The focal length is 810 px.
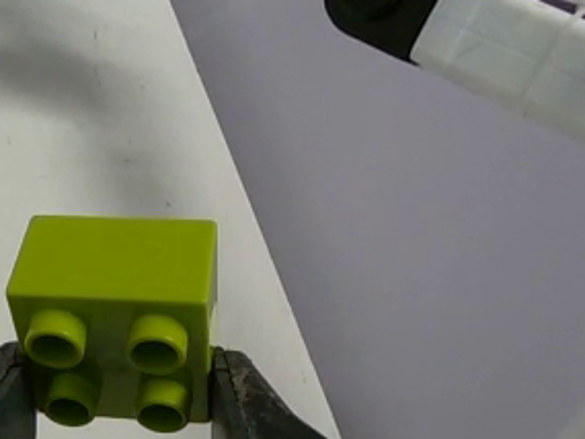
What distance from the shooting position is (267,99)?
82.6 cm

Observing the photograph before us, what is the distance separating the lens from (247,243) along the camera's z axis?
0.738 meters

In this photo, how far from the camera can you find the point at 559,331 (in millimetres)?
749

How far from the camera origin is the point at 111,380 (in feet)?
0.431

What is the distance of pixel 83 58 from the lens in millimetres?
601

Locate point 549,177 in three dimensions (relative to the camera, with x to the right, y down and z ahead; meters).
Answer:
(0.217, -0.035, 0.745)

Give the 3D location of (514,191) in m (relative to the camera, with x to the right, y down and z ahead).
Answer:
(0.191, -0.023, 0.755)

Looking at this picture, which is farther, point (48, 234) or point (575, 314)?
point (575, 314)

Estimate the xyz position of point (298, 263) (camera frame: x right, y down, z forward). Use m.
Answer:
(0.004, 0.045, 0.825)

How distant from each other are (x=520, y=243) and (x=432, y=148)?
0.377ft

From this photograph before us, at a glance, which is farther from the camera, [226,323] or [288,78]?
[288,78]

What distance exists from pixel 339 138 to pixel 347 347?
20.5 centimetres

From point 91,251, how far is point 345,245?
68.6 cm

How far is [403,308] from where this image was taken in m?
0.793

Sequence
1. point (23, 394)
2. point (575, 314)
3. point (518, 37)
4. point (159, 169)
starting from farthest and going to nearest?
point (575, 314) > point (159, 169) > point (518, 37) > point (23, 394)

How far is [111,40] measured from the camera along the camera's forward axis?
0.655 m

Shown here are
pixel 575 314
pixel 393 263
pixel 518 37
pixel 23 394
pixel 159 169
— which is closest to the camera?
pixel 23 394

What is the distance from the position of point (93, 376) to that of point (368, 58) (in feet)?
2.264

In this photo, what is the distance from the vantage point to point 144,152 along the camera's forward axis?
0.630 metres

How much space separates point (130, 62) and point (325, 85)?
214mm

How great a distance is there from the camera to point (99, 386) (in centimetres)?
13.3

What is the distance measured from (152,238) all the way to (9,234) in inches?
13.72

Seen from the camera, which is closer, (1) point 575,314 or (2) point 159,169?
(2) point 159,169
